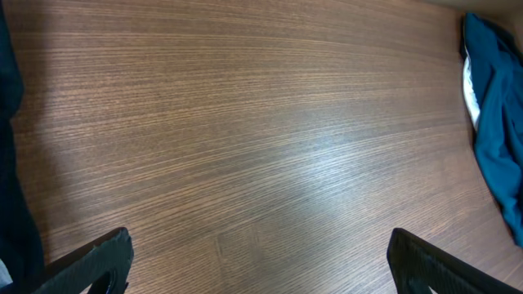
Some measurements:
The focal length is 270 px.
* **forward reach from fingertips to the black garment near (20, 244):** 42 millimetres.
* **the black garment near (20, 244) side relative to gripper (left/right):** Left.
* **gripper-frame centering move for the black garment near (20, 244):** Left 140 millimetres; down 46 millimetres.
